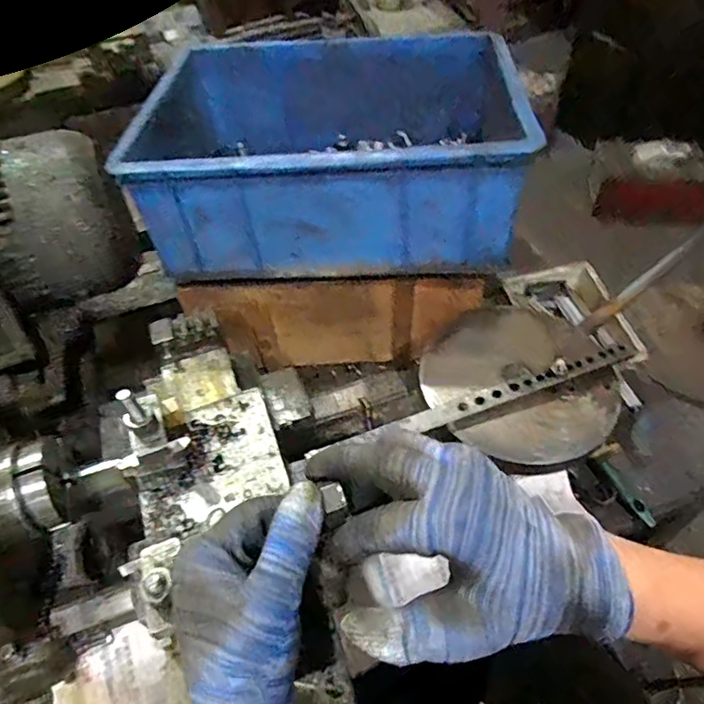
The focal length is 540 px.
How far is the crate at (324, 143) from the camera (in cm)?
62.1
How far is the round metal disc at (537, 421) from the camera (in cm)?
53.2
